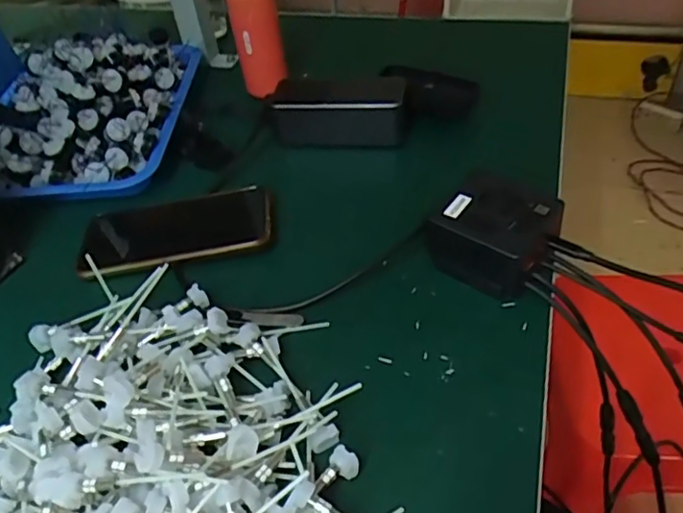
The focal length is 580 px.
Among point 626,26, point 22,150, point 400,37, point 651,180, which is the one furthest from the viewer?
point 626,26

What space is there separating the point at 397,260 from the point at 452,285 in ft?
0.151

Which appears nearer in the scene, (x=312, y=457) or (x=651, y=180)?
(x=312, y=457)

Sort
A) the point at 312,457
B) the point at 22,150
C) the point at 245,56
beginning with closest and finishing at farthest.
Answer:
1. the point at 312,457
2. the point at 22,150
3. the point at 245,56

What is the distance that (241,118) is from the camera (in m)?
0.633

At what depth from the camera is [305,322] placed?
430 mm

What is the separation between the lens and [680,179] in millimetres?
1851

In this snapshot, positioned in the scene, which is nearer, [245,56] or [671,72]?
[245,56]

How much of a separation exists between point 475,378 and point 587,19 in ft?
7.015

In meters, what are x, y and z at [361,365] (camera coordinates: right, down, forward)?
(0.014, 0.075, 0.404)

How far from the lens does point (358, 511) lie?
0.328 m

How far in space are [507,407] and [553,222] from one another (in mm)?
147

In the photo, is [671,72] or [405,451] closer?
[405,451]

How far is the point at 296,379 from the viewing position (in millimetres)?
395

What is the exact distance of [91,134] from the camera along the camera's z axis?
0.566 m

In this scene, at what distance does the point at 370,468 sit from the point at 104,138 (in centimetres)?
41.2

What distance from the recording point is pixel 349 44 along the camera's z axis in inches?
45.00

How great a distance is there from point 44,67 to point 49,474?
0.427 meters

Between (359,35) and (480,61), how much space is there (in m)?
0.296

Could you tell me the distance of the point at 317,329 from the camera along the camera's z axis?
42.6 cm

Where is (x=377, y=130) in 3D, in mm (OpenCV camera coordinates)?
(35, -123, 572)

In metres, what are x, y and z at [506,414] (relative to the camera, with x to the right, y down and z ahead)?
(0.103, 0.099, 0.365)

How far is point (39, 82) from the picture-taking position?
0.577 m
